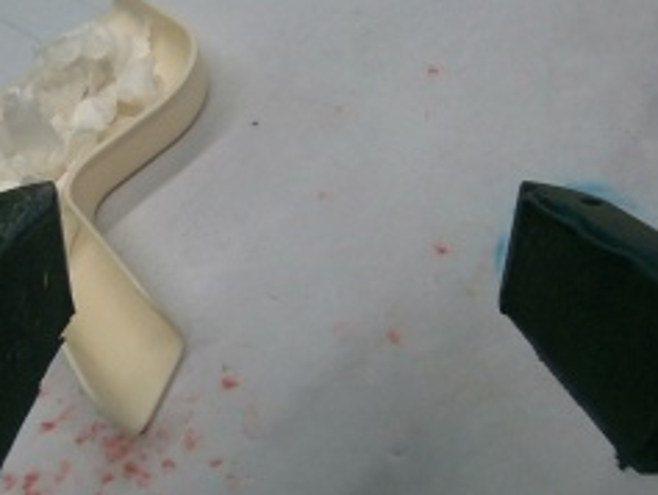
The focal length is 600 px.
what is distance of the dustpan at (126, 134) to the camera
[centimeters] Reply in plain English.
Maybe 19.9 centimetres.
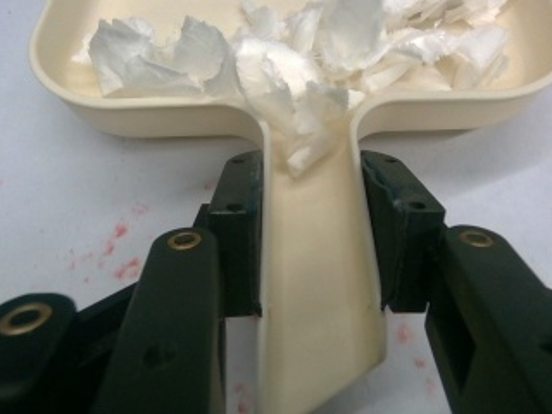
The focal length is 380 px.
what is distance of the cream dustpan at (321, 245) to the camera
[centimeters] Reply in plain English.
Maybe 9.6 centimetres.
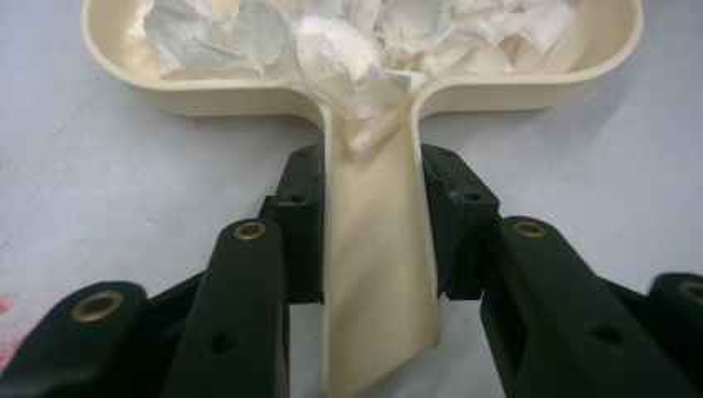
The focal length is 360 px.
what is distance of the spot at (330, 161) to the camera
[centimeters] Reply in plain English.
Maybe 9.5 centimetres.
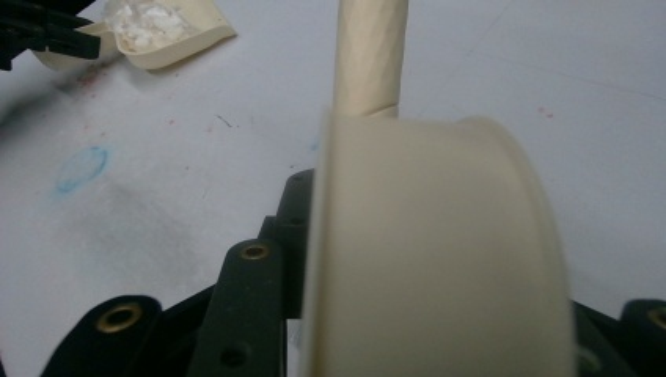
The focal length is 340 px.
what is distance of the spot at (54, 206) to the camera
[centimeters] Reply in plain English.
Maybe 26.8 centimetres.
